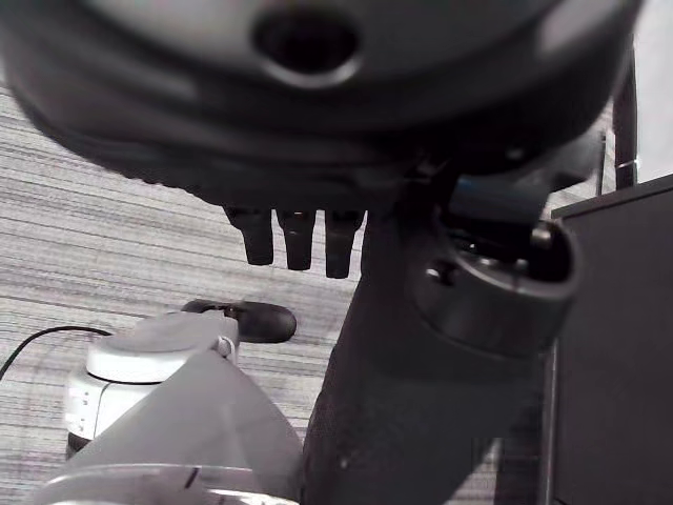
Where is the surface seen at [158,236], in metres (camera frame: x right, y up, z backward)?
(-0.321, 0.049, -0.573)

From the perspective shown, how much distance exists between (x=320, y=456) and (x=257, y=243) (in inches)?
3.42

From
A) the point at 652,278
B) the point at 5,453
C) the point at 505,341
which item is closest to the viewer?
the point at 505,341

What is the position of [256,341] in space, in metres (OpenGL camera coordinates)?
(-0.135, -0.129, -0.529)

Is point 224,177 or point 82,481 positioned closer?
point 224,177

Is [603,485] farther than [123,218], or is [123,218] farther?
[123,218]

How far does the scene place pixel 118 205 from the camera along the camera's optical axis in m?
0.563

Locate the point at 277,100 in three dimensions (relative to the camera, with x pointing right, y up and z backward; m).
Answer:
(-0.009, 0.023, -0.046)

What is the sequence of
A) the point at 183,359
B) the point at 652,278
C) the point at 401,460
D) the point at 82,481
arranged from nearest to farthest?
1. the point at 401,460
2. the point at 82,481
3. the point at 183,359
4. the point at 652,278

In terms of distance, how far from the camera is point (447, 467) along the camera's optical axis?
7.8cm

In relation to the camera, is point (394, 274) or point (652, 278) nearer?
point (394, 274)

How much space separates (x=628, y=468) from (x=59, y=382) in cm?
79.5

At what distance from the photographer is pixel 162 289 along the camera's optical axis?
1.849ft

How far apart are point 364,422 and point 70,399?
0.278 metres

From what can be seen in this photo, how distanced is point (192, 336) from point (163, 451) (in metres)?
0.186

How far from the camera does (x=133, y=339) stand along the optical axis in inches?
11.10

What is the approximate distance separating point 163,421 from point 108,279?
50.0 centimetres

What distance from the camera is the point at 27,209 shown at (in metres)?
0.529

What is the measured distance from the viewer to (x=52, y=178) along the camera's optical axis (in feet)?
1.780

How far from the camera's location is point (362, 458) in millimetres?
84

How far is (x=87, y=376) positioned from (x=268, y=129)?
0.294m

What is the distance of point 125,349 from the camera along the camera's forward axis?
0.850 ft

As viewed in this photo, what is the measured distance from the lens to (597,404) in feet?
1.299
